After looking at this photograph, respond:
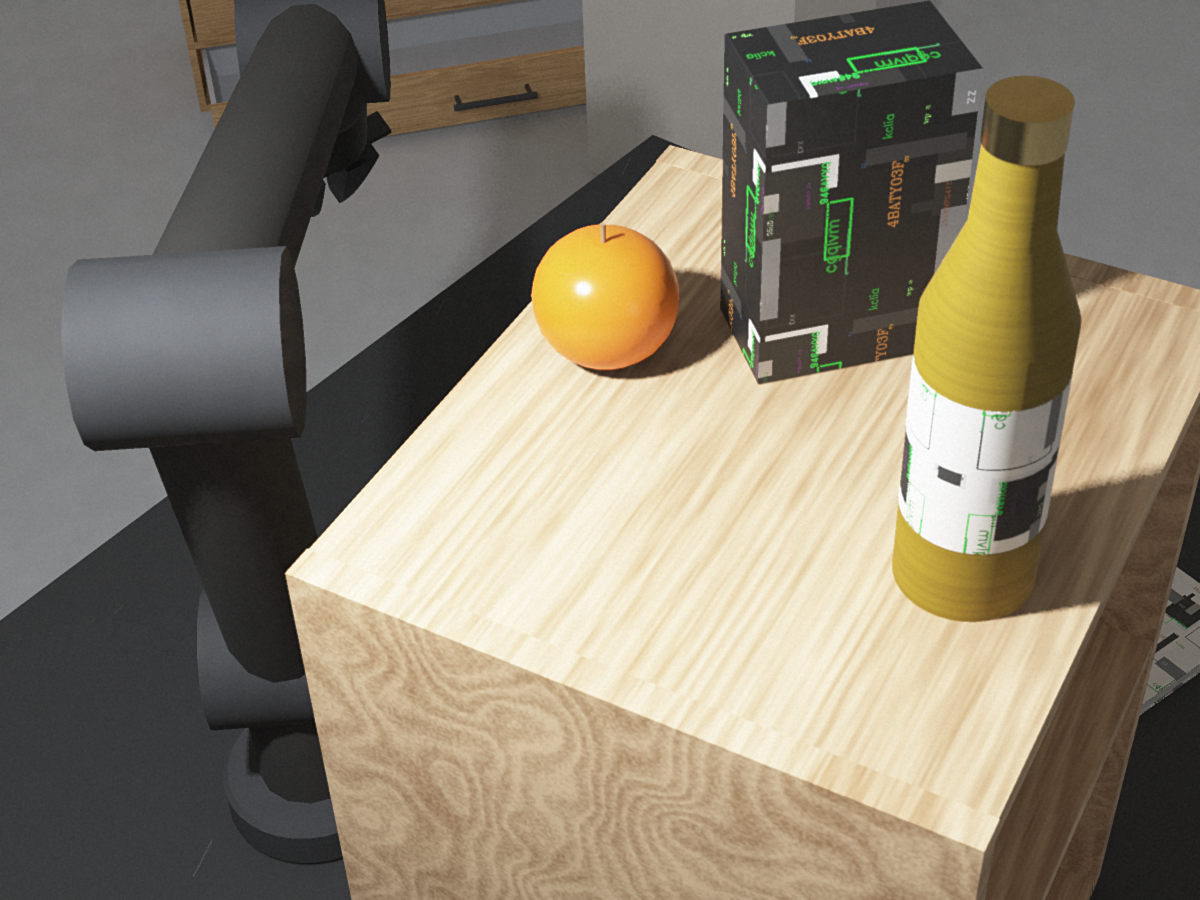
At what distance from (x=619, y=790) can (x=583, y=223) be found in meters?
1.079

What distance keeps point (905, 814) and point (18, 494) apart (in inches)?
76.65

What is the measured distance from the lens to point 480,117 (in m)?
3.047

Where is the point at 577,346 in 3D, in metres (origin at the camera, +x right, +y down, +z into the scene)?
(-0.010, -0.048, 0.881)

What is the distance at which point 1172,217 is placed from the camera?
2.827m

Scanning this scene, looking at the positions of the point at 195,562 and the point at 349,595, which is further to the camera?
the point at 195,562

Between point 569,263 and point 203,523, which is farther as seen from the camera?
point 203,523

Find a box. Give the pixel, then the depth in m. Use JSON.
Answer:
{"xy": [841, 183], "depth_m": 0.834}

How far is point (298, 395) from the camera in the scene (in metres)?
0.953

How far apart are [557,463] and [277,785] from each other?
19.85 inches

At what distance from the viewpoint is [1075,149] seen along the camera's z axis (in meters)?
2.965

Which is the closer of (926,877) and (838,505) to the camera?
(926,877)

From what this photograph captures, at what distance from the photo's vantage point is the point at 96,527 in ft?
7.911

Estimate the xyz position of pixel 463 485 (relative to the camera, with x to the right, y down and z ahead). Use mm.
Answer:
(-61, 16, 856)

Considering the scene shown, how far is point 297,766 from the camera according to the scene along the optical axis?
4.111 ft

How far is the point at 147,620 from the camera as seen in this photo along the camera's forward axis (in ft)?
4.769

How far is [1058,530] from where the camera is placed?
824 millimetres

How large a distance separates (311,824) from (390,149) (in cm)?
190.3
